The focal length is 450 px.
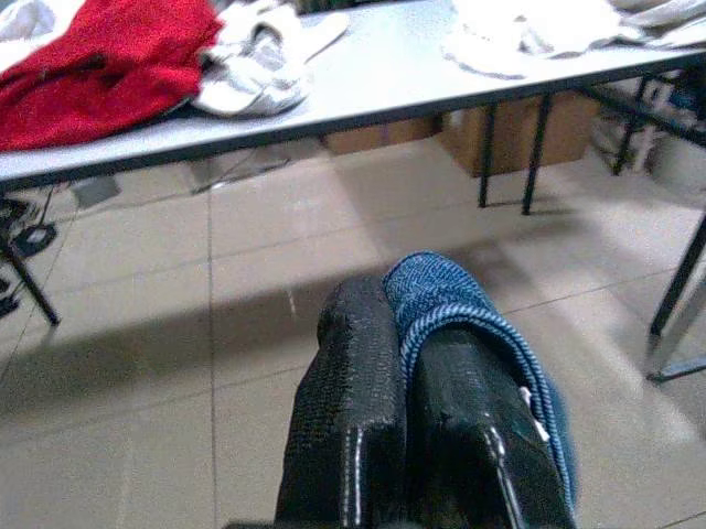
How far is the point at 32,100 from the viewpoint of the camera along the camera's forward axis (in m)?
0.50

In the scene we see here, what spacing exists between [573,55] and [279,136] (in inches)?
16.98

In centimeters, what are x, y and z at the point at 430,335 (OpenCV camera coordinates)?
(1.1, 1.1, 7.0)

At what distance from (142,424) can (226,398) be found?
18.5 centimetres

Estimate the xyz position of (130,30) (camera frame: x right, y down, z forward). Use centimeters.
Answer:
(-26.6, -27.8, 52.5)

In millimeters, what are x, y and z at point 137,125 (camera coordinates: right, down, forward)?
(-256, -165, 521)

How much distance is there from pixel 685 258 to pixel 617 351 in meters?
0.26

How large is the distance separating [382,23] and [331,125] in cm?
49.5

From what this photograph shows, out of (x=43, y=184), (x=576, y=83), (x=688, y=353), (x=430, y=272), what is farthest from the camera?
(x=688, y=353)

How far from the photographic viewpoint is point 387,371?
2.40 inches

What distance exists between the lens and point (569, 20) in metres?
0.64

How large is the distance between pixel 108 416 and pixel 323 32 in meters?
0.93

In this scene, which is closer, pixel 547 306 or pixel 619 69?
pixel 619 69

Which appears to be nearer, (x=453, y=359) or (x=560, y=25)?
(x=453, y=359)

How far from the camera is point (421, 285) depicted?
0.08m

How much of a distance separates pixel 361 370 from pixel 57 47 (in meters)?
0.62

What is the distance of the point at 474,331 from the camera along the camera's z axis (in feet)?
0.23

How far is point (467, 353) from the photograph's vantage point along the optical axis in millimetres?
65

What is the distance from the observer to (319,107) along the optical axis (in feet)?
1.75

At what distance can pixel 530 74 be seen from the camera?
1.886 ft

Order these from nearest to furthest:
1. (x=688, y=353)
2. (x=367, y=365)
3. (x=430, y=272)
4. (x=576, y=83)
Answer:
(x=367, y=365) → (x=430, y=272) → (x=576, y=83) → (x=688, y=353)

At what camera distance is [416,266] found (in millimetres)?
97

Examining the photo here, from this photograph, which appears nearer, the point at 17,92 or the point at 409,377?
the point at 409,377
